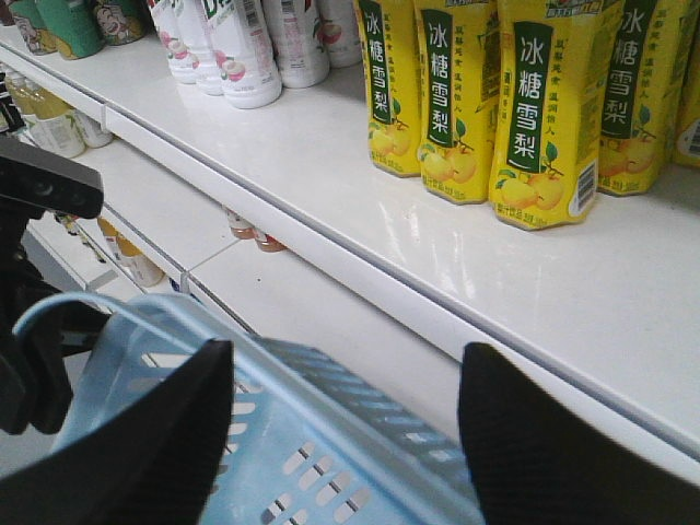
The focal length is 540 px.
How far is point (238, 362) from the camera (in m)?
0.189
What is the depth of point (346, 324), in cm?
66.1
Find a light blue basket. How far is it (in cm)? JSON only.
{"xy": [324, 421], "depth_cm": 18.7}
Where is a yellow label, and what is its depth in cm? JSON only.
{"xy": [457, 32], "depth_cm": 31.8}
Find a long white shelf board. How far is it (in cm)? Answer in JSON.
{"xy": [594, 300], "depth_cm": 32.1}
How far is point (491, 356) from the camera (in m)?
0.107
